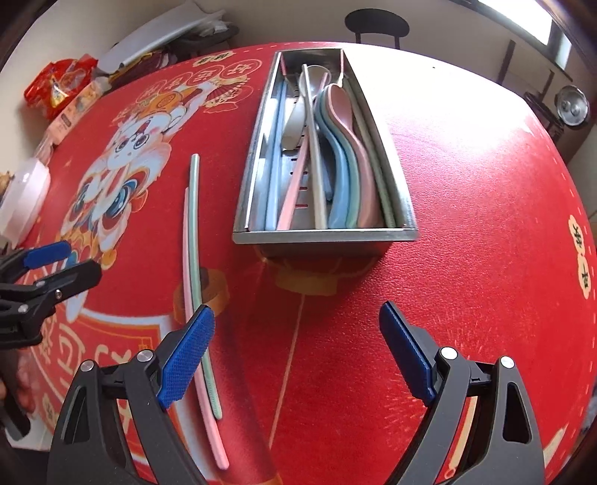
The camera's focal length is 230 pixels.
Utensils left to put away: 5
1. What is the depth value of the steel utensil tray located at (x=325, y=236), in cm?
11.3
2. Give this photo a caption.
A gripper reaches over a table with a metal tray of pastel utensils and two loose sticks beside it.
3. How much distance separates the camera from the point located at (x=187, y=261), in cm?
15.6
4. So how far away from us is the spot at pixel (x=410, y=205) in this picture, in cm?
11.3
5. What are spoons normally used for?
Scooping and eating food
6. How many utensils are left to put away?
5 utensils
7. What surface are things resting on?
They are on a table with a shiny red patterned cover.
